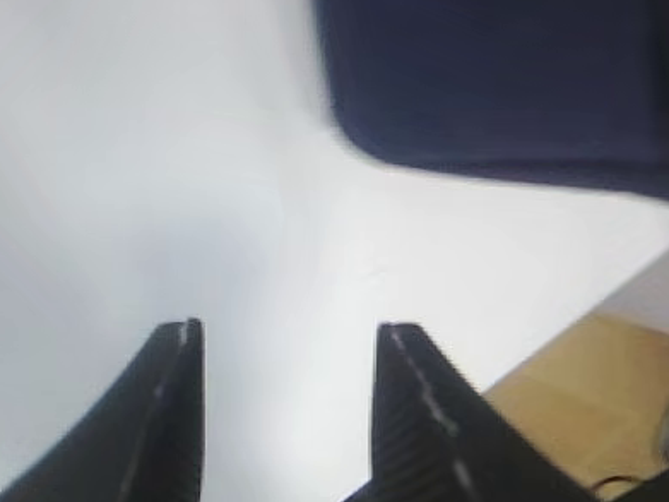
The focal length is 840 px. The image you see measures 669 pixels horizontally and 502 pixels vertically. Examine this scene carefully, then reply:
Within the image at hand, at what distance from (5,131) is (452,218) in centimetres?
19.7

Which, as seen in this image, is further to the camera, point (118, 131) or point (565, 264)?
point (565, 264)

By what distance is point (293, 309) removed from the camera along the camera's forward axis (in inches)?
12.38

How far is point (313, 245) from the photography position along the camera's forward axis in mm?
315

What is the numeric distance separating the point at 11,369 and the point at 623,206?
32.5cm

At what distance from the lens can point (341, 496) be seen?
0.349 meters

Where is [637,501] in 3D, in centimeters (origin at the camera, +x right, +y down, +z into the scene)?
(19.2, 15.7, 57.7)

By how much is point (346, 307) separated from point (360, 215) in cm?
3.6

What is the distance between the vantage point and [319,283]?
0.320 m

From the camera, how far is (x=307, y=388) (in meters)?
0.326

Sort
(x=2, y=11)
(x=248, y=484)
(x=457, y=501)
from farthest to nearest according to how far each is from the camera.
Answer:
(x=248, y=484)
(x=2, y=11)
(x=457, y=501)

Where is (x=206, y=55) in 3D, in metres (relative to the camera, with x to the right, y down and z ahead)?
(-0.042, -0.064, 0.269)

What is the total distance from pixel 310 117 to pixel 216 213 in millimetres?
51

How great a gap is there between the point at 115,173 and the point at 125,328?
0.050 metres

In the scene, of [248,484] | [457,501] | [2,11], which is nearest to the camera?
[457,501]

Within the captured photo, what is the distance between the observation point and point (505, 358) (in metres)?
0.406

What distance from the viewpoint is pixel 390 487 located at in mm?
110

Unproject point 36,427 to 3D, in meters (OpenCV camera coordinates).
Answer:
(-0.090, 0.053, 0.256)

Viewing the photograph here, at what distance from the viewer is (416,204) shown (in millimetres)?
349

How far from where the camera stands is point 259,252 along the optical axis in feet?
0.980

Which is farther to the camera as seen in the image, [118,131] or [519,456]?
[118,131]

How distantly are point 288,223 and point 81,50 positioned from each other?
100 mm

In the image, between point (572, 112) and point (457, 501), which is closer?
point (457, 501)
